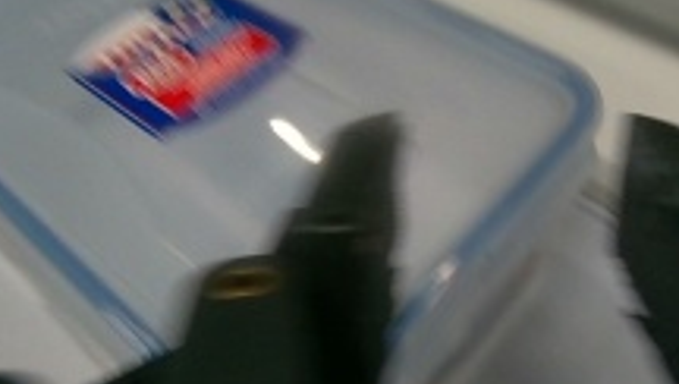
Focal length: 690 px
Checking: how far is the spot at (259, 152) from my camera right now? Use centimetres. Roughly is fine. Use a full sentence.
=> The picture puts the spot at (259, 152) at a depth of 17 centimeters.
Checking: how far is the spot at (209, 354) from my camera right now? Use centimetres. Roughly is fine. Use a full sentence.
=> The picture puts the spot at (209, 354) at a depth of 6 centimeters.
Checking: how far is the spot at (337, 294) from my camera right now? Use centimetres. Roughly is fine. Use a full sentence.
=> The picture puts the spot at (337, 294) at a depth of 8 centimeters.
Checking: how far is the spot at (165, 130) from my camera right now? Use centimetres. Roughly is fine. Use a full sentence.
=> The picture puts the spot at (165, 130) at a depth of 18 centimeters.
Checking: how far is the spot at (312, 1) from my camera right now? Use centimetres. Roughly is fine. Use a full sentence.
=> The picture puts the spot at (312, 1) at a depth of 21 centimeters.
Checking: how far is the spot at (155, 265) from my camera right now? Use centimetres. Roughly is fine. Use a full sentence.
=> The picture puts the spot at (155, 265) at a depth of 16 centimeters.
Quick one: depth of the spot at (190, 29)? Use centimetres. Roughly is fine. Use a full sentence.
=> Relative to the camera, the spot at (190, 29) sits at a depth of 21 centimeters.
